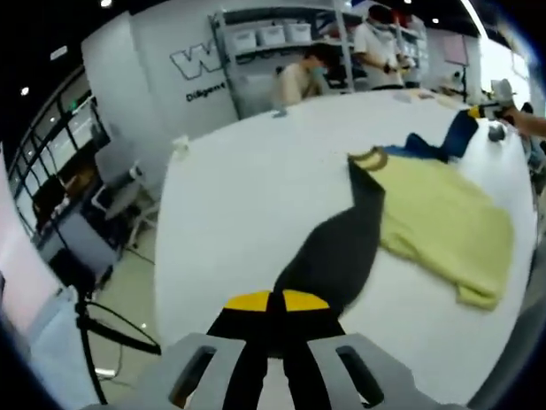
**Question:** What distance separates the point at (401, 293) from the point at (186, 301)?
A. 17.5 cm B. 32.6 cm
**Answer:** A. 17.5 cm

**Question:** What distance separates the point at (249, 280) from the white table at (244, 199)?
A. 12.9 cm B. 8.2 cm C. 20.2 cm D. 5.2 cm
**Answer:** B. 8.2 cm

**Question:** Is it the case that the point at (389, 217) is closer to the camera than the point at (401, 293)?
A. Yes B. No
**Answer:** B. No

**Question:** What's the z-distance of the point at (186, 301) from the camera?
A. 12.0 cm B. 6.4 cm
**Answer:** A. 12.0 cm

